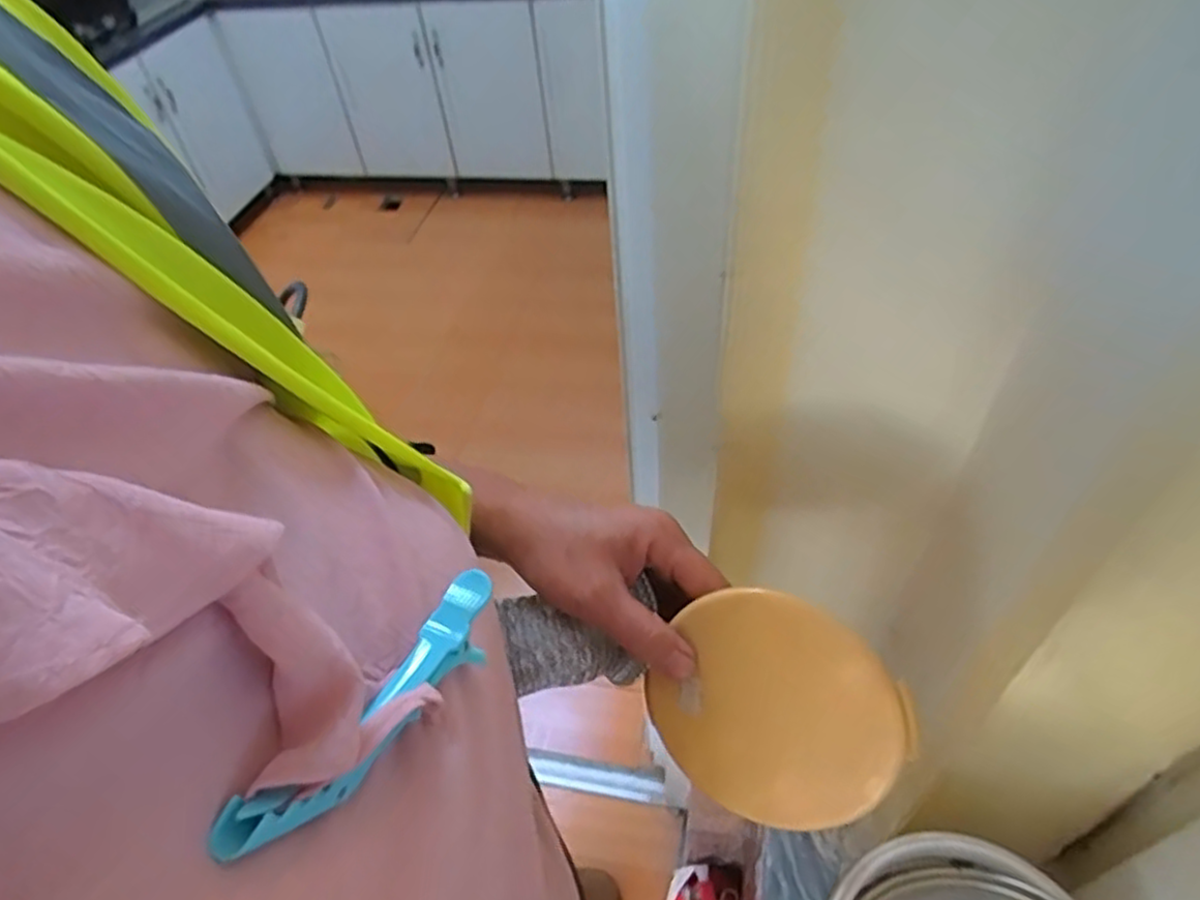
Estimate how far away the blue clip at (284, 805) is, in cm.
21.3
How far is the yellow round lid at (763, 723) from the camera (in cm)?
35.0
